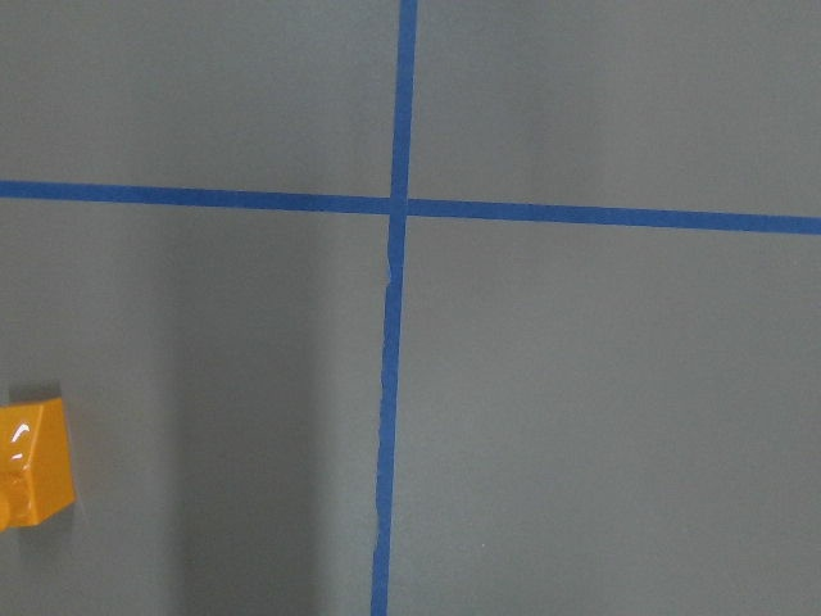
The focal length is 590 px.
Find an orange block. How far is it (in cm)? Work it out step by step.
Position in the image: (33, 458)
Opposite edges: (37, 399), (37, 525)
Apparent size = 525 - 399 = 126 px
Physical size ≈ 6.8 cm
Distance from the camera = focal length · physical size / apparent size = 590 · 6.8 / 126 = 31.8 cm
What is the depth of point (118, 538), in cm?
35.5
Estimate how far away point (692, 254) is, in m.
0.348
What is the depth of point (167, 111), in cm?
34.3
